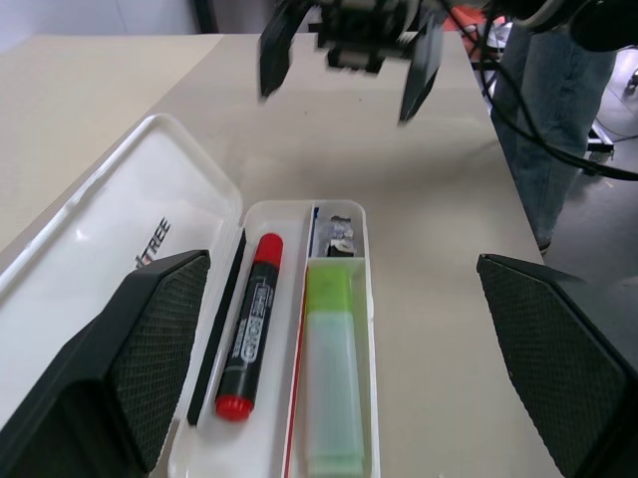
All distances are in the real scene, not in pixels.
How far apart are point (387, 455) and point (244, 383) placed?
2.81 inches

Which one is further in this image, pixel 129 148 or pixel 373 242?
pixel 373 242

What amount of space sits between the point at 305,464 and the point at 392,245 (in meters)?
0.152

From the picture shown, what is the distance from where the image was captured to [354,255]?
0.257 meters

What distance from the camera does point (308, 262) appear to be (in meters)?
0.245

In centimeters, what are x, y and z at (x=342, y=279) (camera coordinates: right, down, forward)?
(1.5, 2.3, 23.4)

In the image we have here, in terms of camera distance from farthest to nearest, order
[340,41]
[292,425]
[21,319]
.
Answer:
1. [340,41]
2. [292,425]
3. [21,319]

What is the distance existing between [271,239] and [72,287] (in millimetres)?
124

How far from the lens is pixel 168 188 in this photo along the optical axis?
23.2 cm

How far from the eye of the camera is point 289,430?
180 millimetres

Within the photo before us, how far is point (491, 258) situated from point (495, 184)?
0.826 ft

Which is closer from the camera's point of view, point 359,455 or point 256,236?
point 359,455

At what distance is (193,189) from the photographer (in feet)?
0.827

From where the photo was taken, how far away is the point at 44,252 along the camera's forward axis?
6.12 inches

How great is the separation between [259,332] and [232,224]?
9.4cm

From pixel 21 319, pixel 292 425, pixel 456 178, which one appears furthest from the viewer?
pixel 456 178

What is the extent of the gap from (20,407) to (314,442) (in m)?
0.141

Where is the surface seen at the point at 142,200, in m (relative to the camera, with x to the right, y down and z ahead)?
(-0.094, -0.022, 0.210)

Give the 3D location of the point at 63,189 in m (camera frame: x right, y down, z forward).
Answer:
(-0.232, -0.047, 0.354)

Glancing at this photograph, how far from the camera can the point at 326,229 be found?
0.282 metres

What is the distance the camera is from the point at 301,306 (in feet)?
0.730

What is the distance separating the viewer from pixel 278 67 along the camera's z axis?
0.832ft

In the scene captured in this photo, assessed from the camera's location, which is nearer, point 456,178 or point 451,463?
point 451,463
